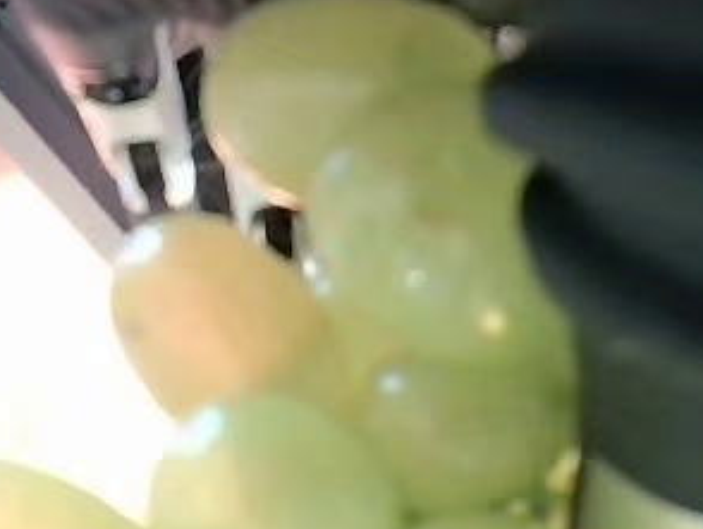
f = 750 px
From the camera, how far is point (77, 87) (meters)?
0.100
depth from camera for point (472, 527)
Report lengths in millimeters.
68
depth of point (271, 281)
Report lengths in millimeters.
85
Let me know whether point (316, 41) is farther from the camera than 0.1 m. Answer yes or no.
no
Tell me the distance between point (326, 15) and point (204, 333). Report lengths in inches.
1.3
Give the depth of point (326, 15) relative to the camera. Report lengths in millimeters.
76
